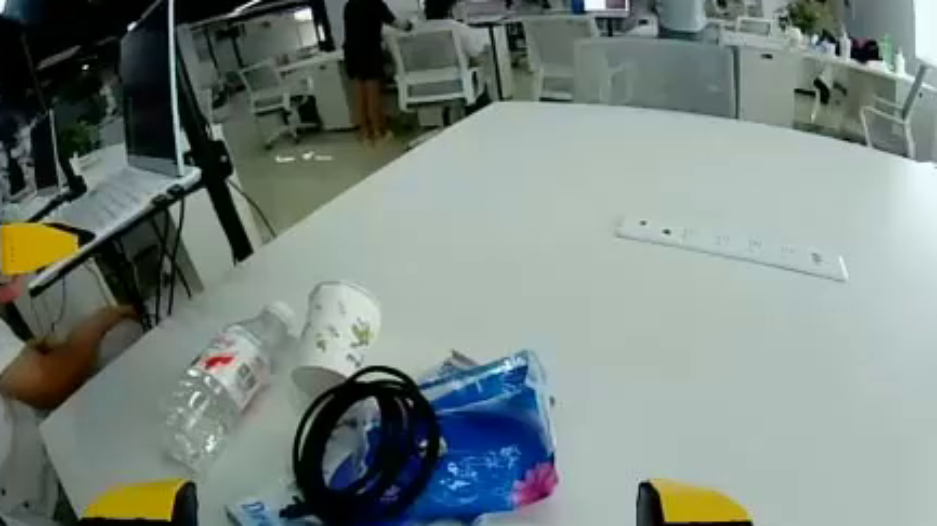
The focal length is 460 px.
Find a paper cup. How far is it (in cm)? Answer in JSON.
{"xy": [342, 308], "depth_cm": 36.6}
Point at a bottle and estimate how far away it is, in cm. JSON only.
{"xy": [232, 371], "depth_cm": 35.2}
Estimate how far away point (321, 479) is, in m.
0.285
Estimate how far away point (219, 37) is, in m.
4.736
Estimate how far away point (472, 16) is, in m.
3.064
